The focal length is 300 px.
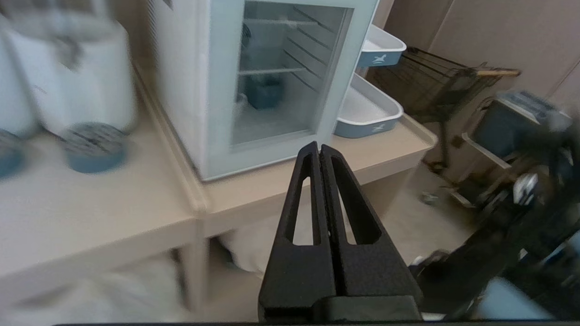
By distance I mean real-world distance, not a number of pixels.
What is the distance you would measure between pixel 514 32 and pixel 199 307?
7.256 feet

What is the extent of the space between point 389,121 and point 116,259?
0.886m

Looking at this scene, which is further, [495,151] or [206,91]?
[495,151]

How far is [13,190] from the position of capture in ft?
1.932

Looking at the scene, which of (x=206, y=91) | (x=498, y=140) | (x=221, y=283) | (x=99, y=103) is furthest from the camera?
(x=498, y=140)

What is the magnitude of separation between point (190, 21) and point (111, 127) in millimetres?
366

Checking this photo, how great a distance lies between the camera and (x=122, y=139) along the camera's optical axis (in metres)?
0.714

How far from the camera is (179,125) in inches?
27.57

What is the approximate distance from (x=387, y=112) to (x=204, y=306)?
94.7 centimetres

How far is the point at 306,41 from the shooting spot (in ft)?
2.551

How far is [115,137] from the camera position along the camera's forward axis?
2.269ft

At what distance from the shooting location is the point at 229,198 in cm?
69.1

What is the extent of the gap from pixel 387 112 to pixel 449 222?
1.299 meters

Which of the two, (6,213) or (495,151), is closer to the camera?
(6,213)

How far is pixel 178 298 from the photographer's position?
94.7cm

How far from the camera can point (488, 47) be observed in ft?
6.144

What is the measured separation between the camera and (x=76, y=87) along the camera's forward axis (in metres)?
0.642

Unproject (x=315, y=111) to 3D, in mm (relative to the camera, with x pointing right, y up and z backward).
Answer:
(71, 141, -819)

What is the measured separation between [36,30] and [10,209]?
1.104 ft

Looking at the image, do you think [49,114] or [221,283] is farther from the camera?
[221,283]

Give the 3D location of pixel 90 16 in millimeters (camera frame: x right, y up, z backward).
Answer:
(-407, 298, -622)

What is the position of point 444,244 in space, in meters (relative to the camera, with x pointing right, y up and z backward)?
(0.981, -0.518, -1.885)

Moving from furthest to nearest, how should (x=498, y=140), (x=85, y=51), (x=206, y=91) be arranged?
(x=498, y=140), (x=85, y=51), (x=206, y=91)
